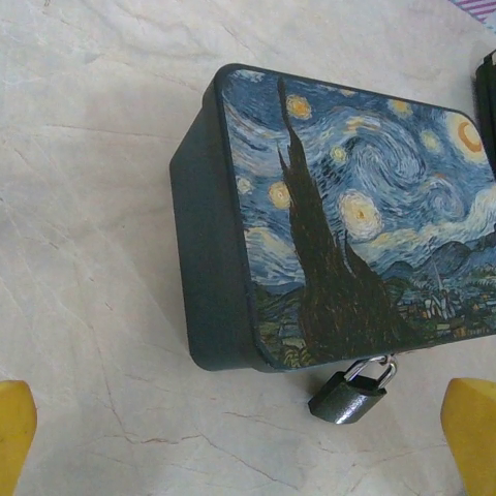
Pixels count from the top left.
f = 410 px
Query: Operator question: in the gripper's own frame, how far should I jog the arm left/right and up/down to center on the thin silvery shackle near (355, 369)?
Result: Right 6.0 centimetres; down 6.9 centimetres
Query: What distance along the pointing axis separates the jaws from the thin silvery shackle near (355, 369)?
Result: About 8.6 centimetres
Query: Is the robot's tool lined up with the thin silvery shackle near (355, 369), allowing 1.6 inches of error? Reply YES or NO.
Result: NO
